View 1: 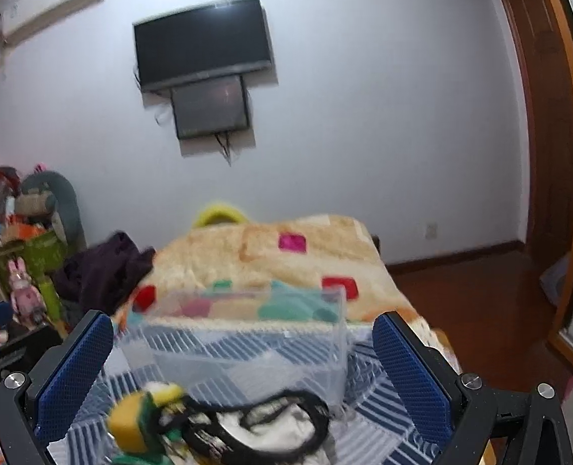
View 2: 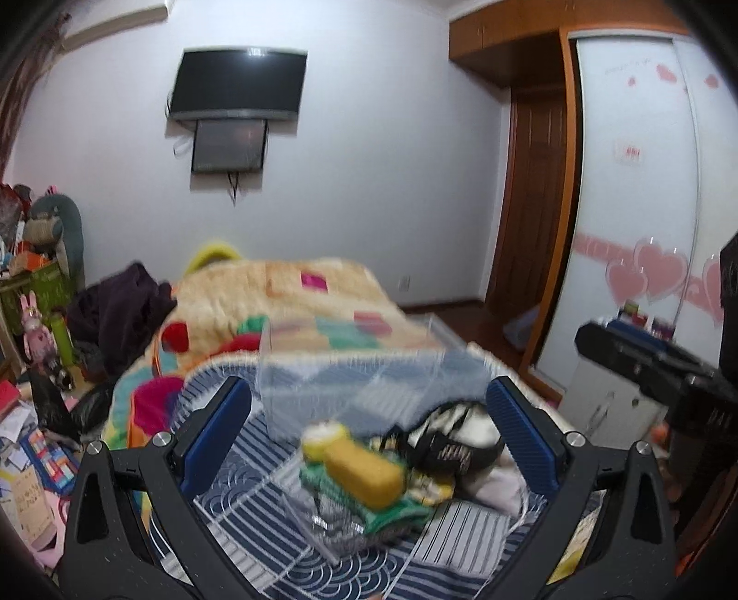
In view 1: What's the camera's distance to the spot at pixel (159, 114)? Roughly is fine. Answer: 1.5 metres
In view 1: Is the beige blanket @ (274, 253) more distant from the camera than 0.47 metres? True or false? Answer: true
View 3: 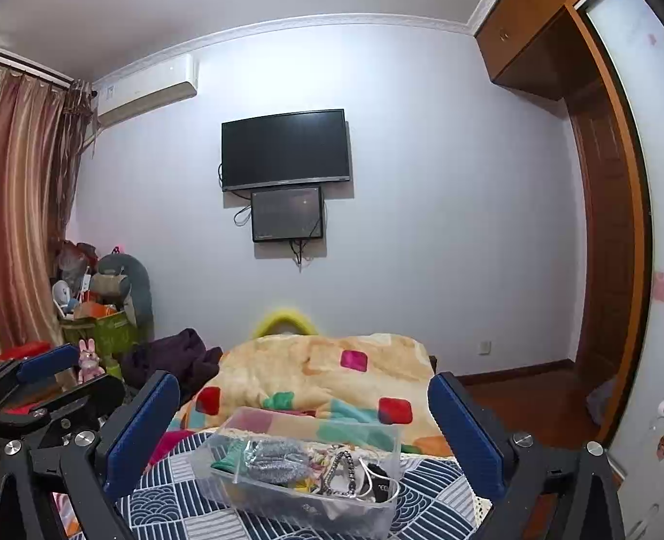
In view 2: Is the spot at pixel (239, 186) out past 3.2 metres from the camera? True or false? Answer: false
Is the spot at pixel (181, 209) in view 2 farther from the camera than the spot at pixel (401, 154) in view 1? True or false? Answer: false
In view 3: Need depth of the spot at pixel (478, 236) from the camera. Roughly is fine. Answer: 1.6 metres
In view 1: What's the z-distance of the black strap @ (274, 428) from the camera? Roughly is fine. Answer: 0.2 metres
